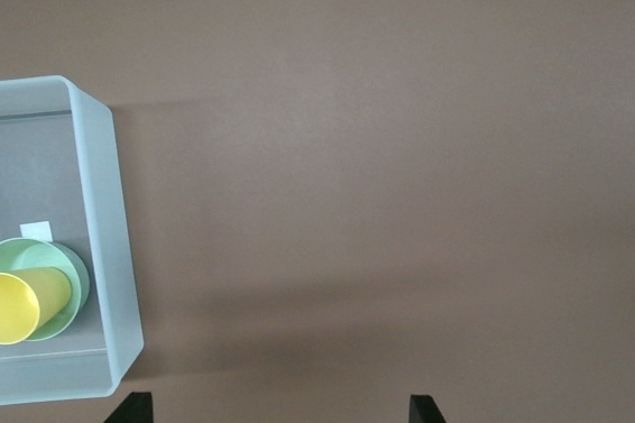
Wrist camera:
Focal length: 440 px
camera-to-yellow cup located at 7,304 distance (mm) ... 451
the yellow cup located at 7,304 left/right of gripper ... left
